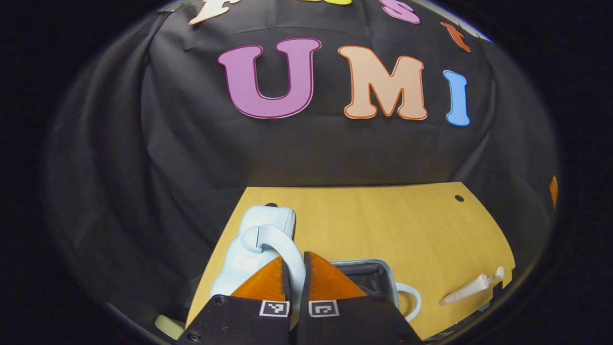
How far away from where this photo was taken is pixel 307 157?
2.066ft

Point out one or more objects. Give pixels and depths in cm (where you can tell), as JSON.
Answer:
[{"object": "wooden table", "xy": [377, 221], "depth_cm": 52.4}, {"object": "white skin care tube", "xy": [471, 289]}, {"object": "pale blue suitcase", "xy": [249, 251]}]

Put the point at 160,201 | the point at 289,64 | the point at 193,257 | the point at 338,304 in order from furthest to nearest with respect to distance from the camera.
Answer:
the point at 193,257 > the point at 160,201 > the point at 289,64 > the point at 338,304

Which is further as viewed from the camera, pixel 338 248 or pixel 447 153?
pixel 447 153

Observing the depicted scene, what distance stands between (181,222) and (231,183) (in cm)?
35.1

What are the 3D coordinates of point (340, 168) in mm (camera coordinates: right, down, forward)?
(129, -17, 658)

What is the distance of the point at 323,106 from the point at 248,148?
31.5cm

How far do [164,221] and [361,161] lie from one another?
90.1 cm

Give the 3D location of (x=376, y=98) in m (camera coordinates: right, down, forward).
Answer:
(0.230, -0.279, 0.491)

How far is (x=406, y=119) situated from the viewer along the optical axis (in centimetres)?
52.9

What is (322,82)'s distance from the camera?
0.47 metres

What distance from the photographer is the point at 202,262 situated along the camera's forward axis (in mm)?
716

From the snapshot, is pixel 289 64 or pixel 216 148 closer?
pixel 289 64

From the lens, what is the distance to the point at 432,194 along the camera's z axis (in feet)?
2.02

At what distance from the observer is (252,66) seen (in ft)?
1.41

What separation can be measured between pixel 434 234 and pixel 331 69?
0.69 meters

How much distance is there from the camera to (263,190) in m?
0.71

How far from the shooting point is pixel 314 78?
0.46 metres
